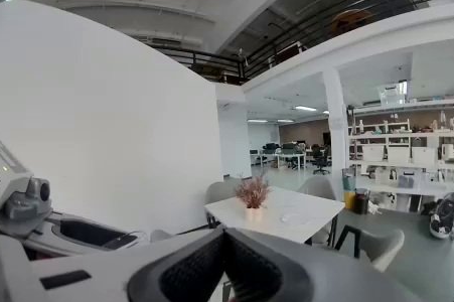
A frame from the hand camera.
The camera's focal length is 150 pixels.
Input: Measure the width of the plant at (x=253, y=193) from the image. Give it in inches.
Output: 6.3 in
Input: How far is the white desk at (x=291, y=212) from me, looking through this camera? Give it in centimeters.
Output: 82.6 cm
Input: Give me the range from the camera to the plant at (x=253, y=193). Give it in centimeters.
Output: 76.0 cm
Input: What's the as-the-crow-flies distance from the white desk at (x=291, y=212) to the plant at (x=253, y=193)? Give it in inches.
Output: 11.6 in
